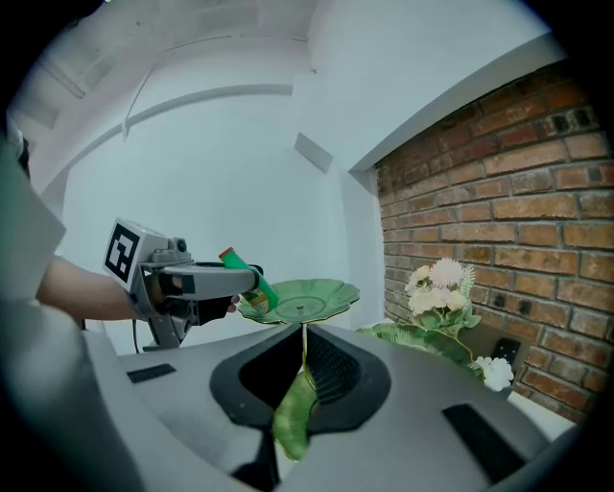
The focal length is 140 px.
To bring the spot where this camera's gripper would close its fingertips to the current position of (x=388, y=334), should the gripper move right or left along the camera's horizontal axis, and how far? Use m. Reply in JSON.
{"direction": "right", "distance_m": 0.145}

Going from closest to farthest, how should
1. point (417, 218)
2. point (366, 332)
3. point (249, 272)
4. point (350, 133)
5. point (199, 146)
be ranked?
point (249, 272) → point (366, 332) → point (417, 218) → point (350, 133) → point (199, 146)

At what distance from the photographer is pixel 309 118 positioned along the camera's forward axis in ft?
1.92

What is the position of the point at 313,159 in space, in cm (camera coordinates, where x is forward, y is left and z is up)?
(70.9, -3.0, 50.6)

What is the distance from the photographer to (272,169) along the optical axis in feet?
2.25

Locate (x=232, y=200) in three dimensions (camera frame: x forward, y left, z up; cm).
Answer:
(65.4, 37.2, 25.9)

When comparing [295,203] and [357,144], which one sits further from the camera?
[295,203]

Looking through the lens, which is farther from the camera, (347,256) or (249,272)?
(347,256)

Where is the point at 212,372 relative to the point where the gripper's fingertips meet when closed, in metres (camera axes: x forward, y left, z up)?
(-0.067, 0.028, 0.008)

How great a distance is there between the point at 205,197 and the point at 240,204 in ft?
0.63

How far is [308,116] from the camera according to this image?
58.5cm

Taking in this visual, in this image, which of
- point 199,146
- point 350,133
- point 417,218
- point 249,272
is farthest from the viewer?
point 199,146

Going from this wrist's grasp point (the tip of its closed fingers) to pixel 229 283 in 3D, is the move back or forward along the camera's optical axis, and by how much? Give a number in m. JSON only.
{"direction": "forward", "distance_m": 0.034}

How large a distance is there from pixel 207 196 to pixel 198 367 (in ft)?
2.68

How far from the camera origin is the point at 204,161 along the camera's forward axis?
0.61 meters

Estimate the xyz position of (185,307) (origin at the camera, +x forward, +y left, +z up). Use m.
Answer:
(0.154, 0.162, -0.072)

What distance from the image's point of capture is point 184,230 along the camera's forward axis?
0.61 meters

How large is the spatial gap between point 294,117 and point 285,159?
0.32 metres

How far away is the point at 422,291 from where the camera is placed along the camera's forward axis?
23.6 centimetres

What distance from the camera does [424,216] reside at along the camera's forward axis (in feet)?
1.43

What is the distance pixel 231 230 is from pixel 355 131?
719 mm

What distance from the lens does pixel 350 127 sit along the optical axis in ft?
1.69

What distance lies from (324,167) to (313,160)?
0.246 feet

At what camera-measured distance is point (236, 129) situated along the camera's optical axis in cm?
63.4

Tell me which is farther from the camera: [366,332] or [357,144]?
[357,144]

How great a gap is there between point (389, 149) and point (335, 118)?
1.234 ft

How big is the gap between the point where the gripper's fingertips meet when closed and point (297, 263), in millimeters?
621
